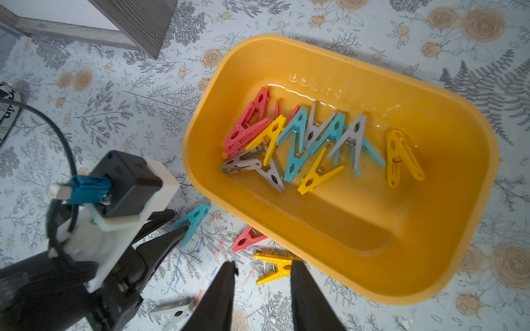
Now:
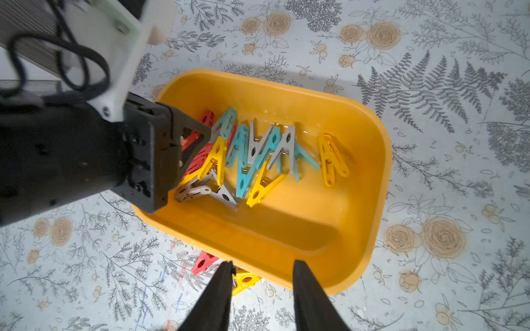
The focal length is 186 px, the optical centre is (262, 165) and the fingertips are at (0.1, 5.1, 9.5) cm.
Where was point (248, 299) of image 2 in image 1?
[284, 286]
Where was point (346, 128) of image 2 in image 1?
[427, 127]
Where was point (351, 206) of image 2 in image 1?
[416, 213]
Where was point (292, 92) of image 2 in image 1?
[372, 73]
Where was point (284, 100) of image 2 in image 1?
[358, 83]
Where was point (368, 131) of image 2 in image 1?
[464, 134]
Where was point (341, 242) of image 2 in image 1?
[398, 250]
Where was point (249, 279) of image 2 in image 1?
[289, 267]
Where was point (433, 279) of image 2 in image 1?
[497, 307]
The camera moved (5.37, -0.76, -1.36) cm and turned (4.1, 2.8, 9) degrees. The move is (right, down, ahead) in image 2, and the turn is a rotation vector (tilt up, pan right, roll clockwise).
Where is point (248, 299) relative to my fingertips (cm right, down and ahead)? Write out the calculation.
Match in image 1: (284, 286)
Lens distortion: small
Corrected for the turn = (284, 286) rotated by (-4.1, -2.8, -9) degrees = (296, 300)
Shift in x = 296 − 248 = 48 px
Pixels from centre = 296 − 262 = 34 px
Depth = (focal length × move right − pixels from centre × move ahead) / shift = (186 × 5.37 − 34 × (-1.36)) / 48 = (998.82 − (-46.24)) / 48 = 1045.06 / 48 = 21.8 cm
Right of the camera ≈ -1.7 cm
Down from the camera ≈ 14.6 cm
Offset = (right, down, depth) − fingertips = (-1.7, 14.6, 21.8) − (0.1, 5.1, 9.5) = (-1.8, 9.5, 12.3) cm
Between the fingers? no
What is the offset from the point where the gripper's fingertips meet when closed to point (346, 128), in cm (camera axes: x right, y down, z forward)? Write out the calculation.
Match in image 1: (427, 127)
Lens distortion: small
Corrected for the turn = (427, 127) rotated by (-4.1, -2.8, -9) degrees = (403, 119)
Shift in x = 403 − 346 = 57 px
Pixels from centre = 403 − 262 = 141 px
Depth = (focal length × move right − pixels from centre × move ahead) / shift = (186 × 5.37 − 141 × (-1.36)) / 57 = (998.82 − (-191.76)) / 57 = 1190.58 / 57 = 20.9 cm
Right of the camera ≈ 9.4 cm
Down from the camera ≈ -3.8 cm
Offset = (right, down, depth) − fingertips = (9.4, -3.8, 20.9) − (0.1, 5.1, 9.5) = (9.3, -8.9, 11.4) cm
Between the fingers? no
